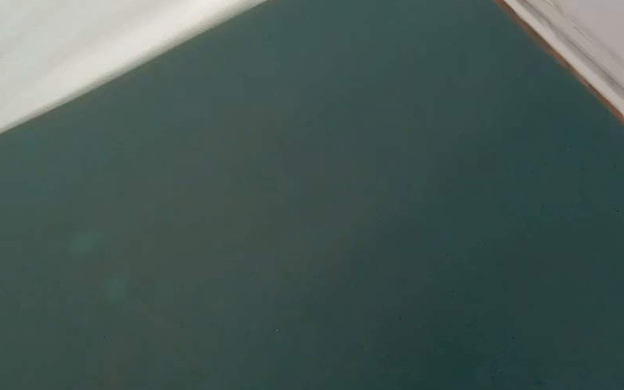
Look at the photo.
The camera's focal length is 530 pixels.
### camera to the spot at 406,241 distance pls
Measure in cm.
29 cm.

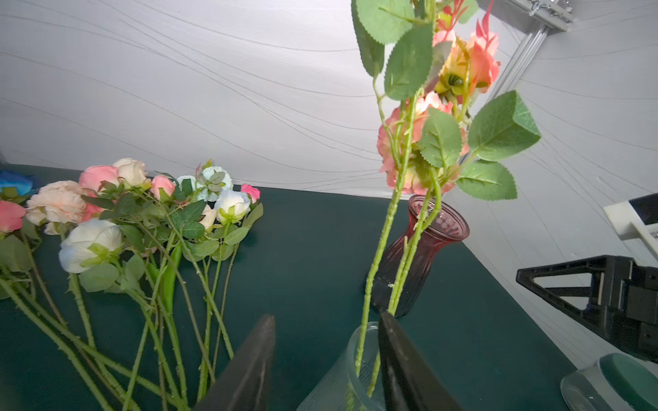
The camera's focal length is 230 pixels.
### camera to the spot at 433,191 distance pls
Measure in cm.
17 cm.

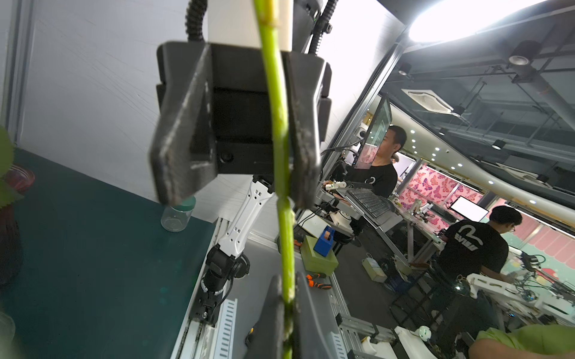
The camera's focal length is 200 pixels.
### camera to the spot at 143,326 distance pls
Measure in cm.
43 cm.

